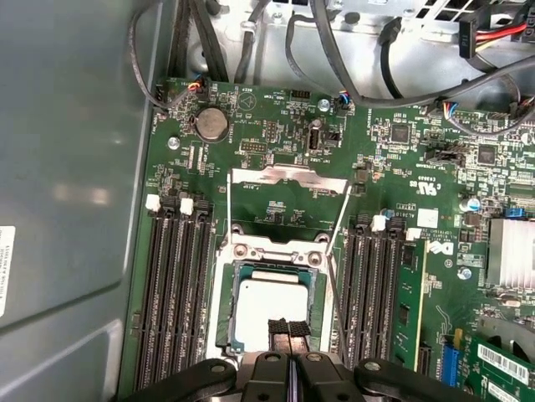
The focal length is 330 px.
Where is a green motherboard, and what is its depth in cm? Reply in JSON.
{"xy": [419, 232], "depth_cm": 19.3}
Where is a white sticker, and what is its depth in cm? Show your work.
Position in the image: (428, 217)
Endpoints: (417, 217), (438, 219)
Apparent size = √((438 - 417)² + (219 - 217)²) = 21 px
Actual size ≈ 1.4 cm
Distance from the camera = focal length · actual size / apparent size = 330 · 1.4 / 21 = 22.0 cm
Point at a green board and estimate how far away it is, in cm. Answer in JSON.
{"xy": [385, 142], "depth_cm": 21.6}
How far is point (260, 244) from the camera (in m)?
0.202
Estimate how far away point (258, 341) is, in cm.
20.0
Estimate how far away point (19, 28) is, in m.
0.104
